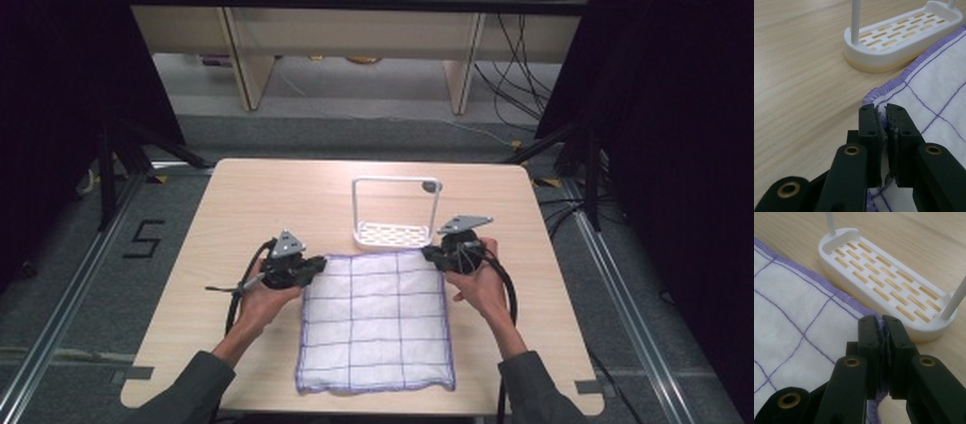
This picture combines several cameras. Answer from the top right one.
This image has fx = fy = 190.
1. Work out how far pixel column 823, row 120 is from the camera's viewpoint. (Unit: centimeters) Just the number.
16.7
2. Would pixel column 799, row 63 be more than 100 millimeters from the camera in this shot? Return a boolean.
true
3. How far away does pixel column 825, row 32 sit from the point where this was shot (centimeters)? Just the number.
25.1
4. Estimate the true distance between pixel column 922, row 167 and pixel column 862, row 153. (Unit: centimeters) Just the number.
2.1
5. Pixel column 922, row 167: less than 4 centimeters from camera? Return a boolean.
false
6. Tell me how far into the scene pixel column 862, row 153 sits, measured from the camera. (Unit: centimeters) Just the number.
6.9
